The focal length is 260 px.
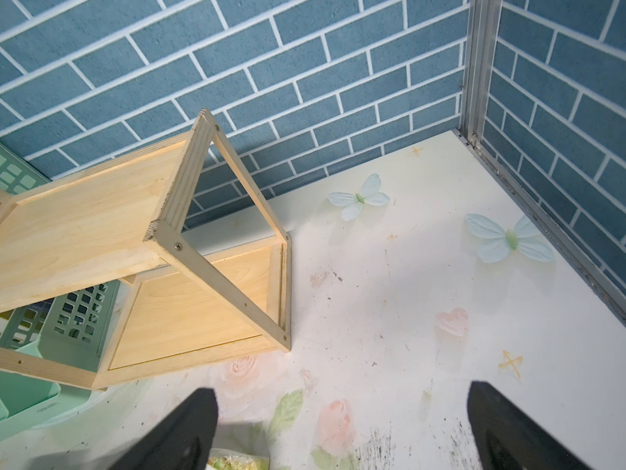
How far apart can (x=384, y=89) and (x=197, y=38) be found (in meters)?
0.304

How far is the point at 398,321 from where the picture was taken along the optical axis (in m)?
0.333

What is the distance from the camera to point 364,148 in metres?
0.551

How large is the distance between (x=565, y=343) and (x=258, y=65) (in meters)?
0.529

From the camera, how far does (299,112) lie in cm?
48.7

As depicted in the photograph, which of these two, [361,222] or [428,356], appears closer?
[428,356]

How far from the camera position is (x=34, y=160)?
1.654 ft

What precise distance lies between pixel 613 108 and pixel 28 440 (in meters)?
0.864

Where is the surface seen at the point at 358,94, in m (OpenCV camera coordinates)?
(0.085, -0.233, 0.476)

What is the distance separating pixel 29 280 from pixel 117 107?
31.3cm

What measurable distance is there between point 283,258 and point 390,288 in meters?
0.174

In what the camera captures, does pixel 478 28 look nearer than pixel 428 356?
No

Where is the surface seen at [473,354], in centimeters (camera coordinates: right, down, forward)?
(18.2, 12.6, 28.2)

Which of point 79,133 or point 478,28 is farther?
point 79,133

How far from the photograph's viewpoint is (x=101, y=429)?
0.390m

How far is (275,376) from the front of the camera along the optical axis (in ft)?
1.137

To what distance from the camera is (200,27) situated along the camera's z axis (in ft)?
1.298

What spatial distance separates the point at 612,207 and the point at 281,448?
468 millimetres

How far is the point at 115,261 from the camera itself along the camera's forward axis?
22.2cm

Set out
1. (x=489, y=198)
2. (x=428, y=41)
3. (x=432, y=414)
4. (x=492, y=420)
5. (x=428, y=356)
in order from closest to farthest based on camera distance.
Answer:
(x=492, y=420)
(x=432, y=414)
(x=428, y=356)
(x=489, y=198)
(x=428, y=41)

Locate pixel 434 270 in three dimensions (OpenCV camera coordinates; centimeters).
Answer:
(17.2, 4.6, 35.6)

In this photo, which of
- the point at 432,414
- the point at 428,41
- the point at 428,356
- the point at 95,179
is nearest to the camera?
the point at 432,414

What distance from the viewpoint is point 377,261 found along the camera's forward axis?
0.395 m
